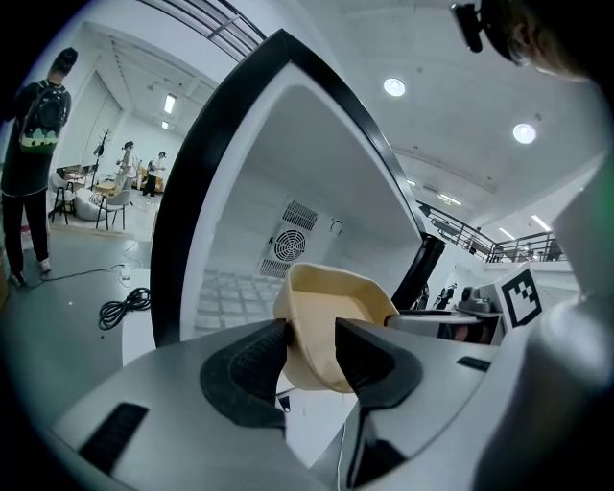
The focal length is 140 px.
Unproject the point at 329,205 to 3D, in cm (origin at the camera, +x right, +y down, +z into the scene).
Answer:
(4.9, -11.0, 35.9)

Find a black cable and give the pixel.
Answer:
[124, 308]

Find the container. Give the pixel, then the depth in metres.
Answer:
(330,322), 0.135 metres

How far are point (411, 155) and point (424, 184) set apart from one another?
4.144 ft

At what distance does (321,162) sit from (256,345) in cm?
18.0

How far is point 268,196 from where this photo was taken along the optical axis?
276mm

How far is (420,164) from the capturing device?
376.7 cm

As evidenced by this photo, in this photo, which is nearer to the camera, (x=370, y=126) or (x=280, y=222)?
(x=370, y=126)

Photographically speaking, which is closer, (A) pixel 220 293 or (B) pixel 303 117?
(B) pixel 303 117

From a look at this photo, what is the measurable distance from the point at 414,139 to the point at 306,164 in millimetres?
5211

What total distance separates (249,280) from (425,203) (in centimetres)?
619.2

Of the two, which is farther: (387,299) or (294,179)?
(294,179)

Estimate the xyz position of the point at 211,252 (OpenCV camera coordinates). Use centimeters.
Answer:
(-19.6, 0.8, 25.4)

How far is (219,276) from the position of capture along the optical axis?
9.42 inches

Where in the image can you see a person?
(34, 162)

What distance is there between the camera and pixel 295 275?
0.131 m

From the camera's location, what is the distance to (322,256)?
42.7 centimetres

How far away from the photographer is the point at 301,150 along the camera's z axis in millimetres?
140

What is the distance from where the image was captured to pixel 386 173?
0.129 m

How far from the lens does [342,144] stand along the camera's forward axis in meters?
0.107
